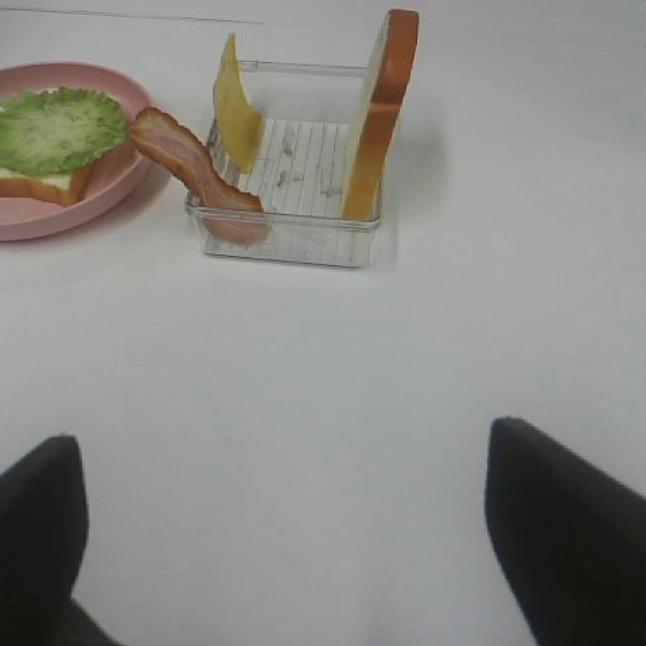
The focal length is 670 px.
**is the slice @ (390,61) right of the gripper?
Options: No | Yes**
Yes

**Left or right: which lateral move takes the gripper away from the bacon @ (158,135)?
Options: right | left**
right

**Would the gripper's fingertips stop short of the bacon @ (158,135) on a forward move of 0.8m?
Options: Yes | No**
No

